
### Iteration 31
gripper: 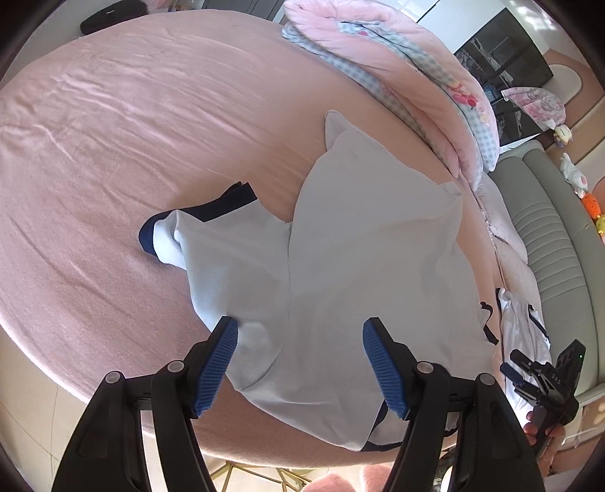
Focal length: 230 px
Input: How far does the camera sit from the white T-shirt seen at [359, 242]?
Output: 8 in
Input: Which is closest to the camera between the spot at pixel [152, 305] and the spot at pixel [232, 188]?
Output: the spot at pixel [152, 305]

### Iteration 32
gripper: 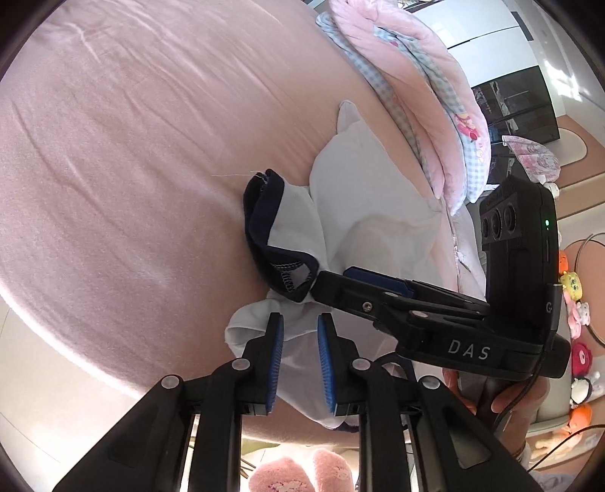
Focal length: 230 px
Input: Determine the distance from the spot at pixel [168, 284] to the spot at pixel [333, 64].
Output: 24 in
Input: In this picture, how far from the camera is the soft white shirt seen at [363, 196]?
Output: 10 in
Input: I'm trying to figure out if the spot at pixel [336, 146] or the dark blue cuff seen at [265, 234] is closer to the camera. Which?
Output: the dark blue cuff seen at [265, 234]

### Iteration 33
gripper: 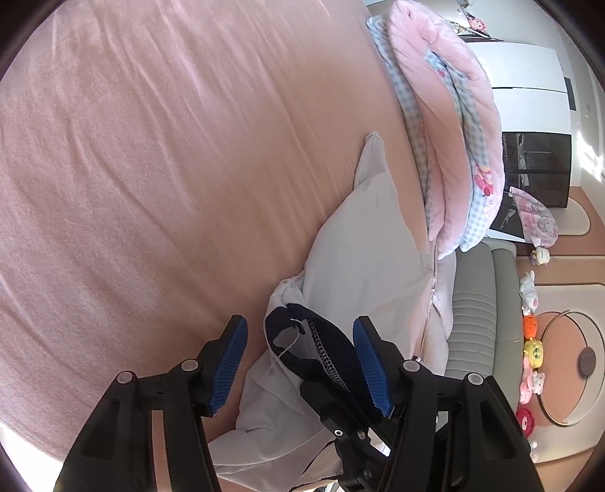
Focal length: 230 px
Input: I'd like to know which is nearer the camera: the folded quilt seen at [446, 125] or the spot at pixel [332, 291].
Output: the spot at pixel [332, 291]

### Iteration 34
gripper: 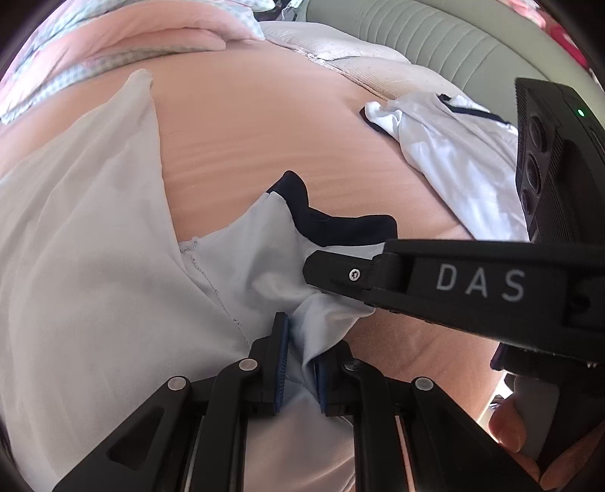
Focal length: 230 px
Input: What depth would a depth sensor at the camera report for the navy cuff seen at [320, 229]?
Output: 6 in
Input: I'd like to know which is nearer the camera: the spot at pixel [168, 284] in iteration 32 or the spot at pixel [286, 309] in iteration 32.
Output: the spot at pixel [168, 284] in iteration 32
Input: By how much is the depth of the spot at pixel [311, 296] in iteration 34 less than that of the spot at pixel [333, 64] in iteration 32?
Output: 13 in

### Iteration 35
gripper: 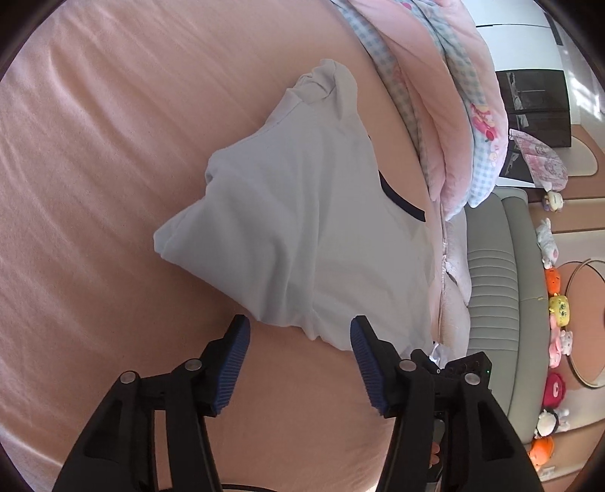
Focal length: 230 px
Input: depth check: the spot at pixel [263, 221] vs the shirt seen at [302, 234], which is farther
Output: the shirt seen at [302, 234]

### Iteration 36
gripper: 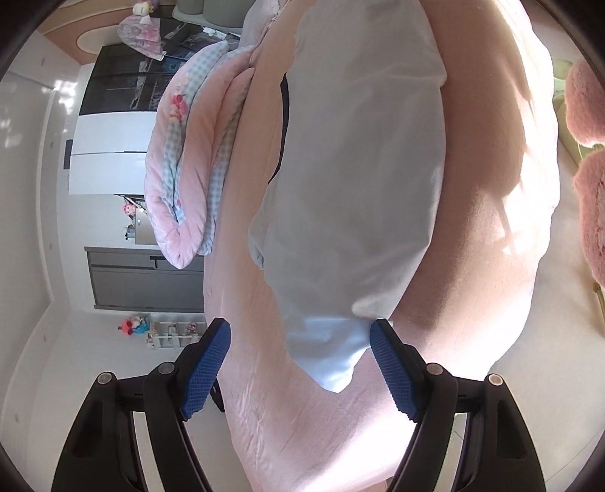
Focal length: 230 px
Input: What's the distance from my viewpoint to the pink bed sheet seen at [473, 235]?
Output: 4 in
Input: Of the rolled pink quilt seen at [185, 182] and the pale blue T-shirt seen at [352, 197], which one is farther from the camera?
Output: the rolled pink quilt
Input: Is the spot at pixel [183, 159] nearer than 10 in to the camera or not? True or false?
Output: false
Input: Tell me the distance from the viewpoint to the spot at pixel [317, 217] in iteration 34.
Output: 6 in
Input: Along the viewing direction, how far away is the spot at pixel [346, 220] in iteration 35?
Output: 8 in
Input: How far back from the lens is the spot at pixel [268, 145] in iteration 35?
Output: 5 in
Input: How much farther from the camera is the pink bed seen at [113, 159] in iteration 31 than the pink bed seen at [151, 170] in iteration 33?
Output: 2 in
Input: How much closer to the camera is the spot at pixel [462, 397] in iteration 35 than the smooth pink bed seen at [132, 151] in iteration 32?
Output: 2 in
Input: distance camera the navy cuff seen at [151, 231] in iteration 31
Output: 5 in
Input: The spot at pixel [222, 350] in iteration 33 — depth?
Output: 3 in
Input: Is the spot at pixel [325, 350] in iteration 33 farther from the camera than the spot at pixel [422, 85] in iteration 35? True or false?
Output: false
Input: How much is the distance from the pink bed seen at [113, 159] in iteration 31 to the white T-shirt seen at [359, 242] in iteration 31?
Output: 10 in
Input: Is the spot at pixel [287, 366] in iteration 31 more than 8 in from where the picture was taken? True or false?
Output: false
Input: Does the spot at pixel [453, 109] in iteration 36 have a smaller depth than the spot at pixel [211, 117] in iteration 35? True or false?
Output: true
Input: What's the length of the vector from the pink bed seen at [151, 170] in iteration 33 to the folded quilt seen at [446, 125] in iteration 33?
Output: 28 in
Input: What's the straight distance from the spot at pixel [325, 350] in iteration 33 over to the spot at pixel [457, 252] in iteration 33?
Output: 61 in
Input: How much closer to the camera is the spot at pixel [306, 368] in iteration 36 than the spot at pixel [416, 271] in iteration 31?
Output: 3 in
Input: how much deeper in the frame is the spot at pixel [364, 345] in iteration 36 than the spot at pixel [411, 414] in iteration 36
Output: 3 in
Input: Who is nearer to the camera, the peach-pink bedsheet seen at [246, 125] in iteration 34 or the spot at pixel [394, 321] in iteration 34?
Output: the spot at pixel [394, 321] in iteration 34
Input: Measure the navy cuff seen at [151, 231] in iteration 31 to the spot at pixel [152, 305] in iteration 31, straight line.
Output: 2 in
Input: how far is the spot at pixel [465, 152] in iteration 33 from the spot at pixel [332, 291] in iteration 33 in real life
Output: 28 in
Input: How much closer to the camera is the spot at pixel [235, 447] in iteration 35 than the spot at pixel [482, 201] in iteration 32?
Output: 1 in
